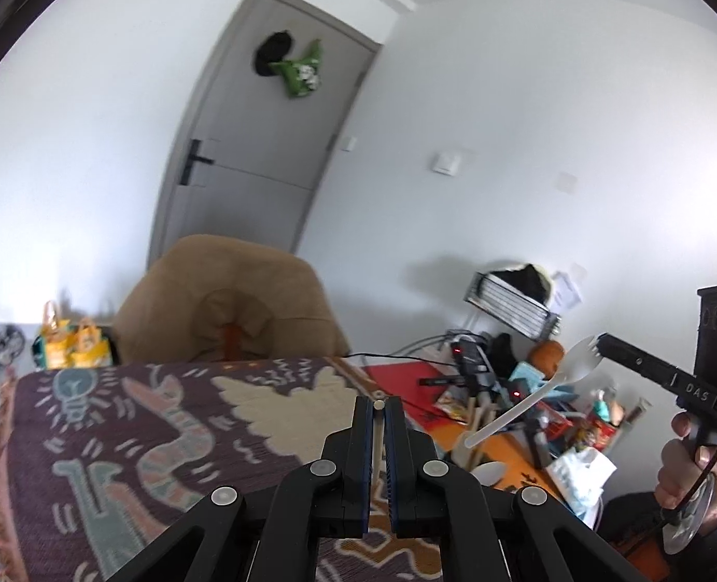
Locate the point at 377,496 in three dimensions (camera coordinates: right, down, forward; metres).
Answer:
(0.024, 0.282, 0.376)

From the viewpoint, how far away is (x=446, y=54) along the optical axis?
118.0 cm

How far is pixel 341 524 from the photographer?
62 millimetres

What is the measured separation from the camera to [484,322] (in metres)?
0.983

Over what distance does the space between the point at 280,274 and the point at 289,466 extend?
478mm

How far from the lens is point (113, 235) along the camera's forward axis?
1.212 metres

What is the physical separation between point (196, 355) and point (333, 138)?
1481 millimetres

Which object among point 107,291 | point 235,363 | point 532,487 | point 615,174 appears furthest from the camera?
point 107,291

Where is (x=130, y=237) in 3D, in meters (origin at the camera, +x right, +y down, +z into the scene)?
(-1.127, -0.296, 1.276)

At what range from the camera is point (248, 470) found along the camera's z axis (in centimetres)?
34.7

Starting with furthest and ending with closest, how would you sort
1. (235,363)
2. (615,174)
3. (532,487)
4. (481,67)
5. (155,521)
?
(481,67) → (615,174) → (235,363) → (155,521) → (532,487)

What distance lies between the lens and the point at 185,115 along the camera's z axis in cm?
118.2

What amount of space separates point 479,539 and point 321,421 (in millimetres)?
482

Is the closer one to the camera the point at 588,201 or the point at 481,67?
the point at 588,201

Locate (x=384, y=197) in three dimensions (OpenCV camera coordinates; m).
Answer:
(0.115, -0.423, 1.392)

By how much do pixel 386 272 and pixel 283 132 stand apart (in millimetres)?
950

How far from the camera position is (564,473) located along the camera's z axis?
1.505 feet

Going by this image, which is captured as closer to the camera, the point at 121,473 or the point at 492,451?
the point at 121,473

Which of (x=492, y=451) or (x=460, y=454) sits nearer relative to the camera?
(x=460, y=454)

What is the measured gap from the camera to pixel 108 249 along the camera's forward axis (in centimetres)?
121.7

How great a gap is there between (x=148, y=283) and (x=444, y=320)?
0.933 metres

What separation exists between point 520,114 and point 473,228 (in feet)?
1.597

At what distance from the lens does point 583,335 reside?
73.6cm
